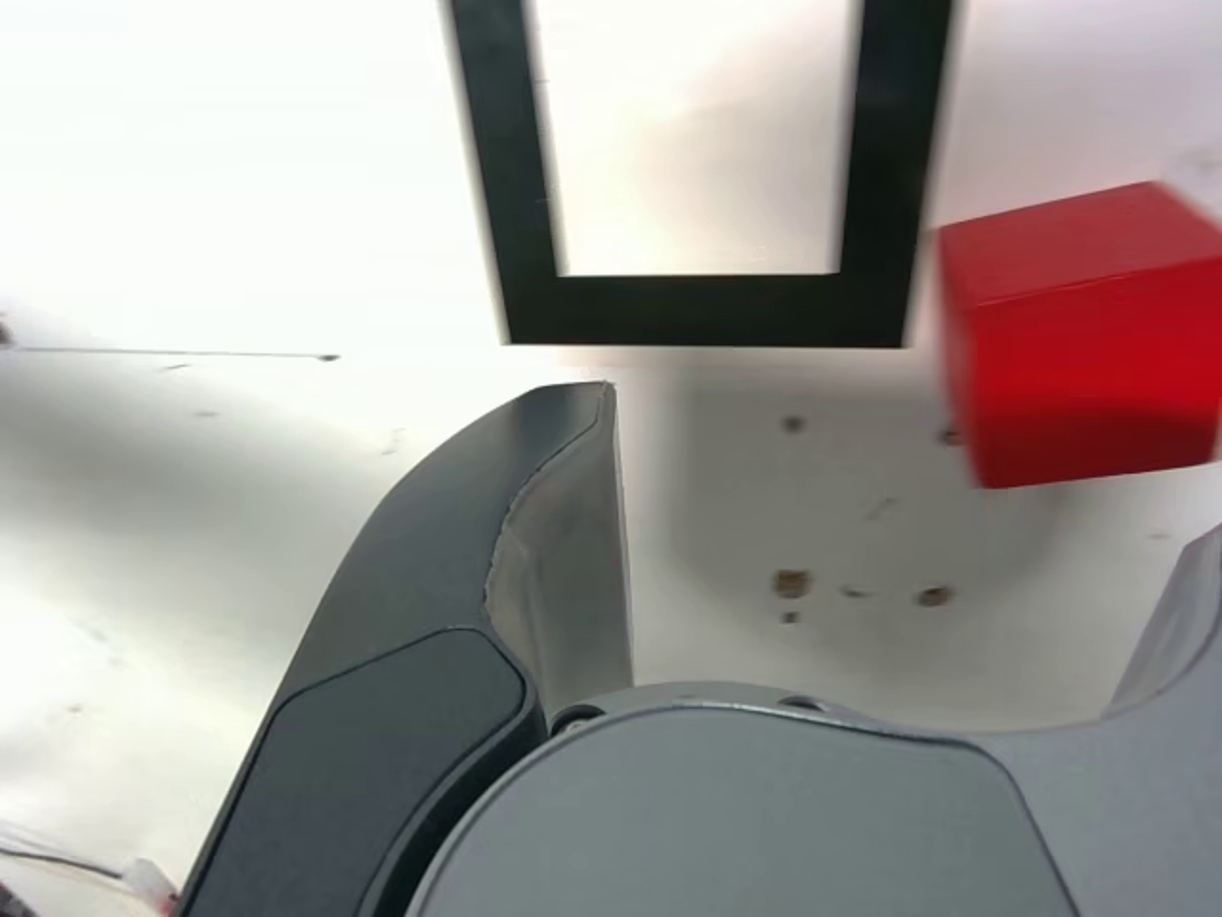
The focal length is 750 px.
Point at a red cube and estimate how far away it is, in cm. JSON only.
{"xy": [1079, 335], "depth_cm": 12.0}
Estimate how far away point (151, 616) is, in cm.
30.0
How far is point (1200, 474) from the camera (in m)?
0.174
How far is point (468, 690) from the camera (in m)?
0.069
